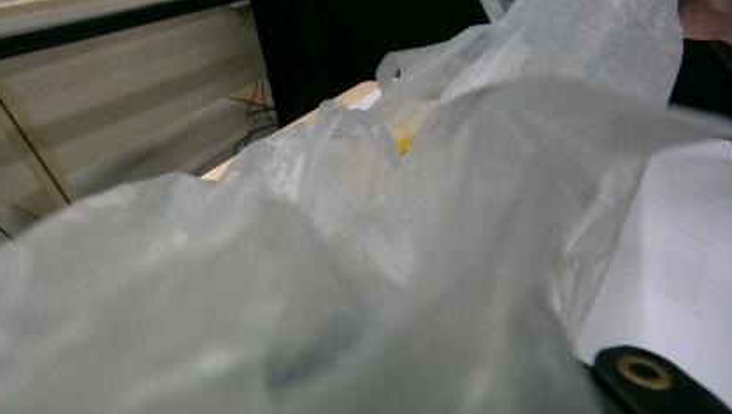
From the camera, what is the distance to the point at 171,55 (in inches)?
62.13

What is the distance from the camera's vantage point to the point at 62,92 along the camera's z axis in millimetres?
1266

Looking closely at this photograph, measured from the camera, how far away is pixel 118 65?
55.25 inches

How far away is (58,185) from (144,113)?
1.371ft

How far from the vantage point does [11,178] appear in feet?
3.84

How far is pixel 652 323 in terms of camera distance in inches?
11.56

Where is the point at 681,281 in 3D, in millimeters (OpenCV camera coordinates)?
(270, 64, 324)

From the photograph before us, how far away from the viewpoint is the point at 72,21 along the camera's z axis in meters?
1.22

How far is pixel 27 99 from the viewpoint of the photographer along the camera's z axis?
118.5cm

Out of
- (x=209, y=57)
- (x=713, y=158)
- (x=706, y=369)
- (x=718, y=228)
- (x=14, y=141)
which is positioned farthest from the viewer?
(x=209, y=57)

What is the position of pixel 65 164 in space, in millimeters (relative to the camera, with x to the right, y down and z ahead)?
(-1063, -152, 1332)

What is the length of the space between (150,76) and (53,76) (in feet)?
1.13

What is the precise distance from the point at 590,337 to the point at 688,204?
230mm

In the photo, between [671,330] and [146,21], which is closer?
[671,330]

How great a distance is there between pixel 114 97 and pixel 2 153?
0.41 metres

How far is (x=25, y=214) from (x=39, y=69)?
1.643 feet

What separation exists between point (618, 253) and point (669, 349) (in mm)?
96

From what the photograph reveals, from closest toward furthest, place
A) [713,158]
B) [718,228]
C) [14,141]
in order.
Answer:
1. [718,228]
2. [713,158]
3. [14,141]

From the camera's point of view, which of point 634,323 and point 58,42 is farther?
point 58,42

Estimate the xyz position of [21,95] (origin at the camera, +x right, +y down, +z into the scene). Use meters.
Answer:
(-1.069, -0.346, 1.171)

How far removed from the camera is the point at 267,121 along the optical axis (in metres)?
2.43

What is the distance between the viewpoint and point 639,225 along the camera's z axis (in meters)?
0.38

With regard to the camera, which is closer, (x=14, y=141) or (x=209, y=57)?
(x=14, y=141)
